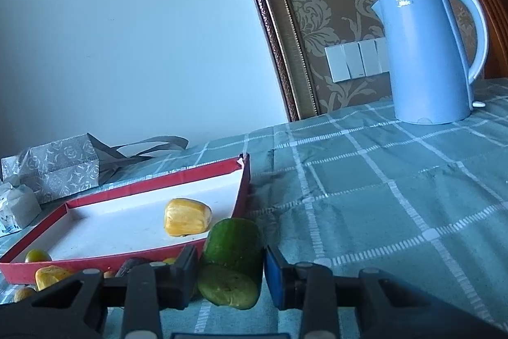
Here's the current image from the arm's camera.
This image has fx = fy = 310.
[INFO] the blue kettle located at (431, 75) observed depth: 381 mm
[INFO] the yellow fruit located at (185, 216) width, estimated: 50 mm
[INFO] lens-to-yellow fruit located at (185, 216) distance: 308 mm
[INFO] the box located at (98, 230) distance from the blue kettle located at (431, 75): 544 mm
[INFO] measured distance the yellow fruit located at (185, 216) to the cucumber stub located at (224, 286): 188 mm
